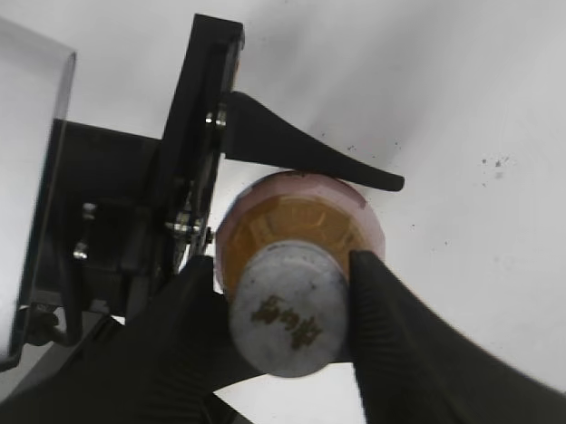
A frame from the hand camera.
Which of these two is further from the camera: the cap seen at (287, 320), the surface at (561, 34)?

the surface at (561, 34)

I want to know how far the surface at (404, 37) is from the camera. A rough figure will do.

29 cm

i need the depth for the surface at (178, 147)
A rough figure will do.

15 cm

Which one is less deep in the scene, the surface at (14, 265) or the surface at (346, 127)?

the surface at (14, 265)

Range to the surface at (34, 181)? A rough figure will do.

9 cm

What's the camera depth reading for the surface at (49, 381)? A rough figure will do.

7 cm

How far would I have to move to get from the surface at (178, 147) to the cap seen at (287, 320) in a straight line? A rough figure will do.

8 cm

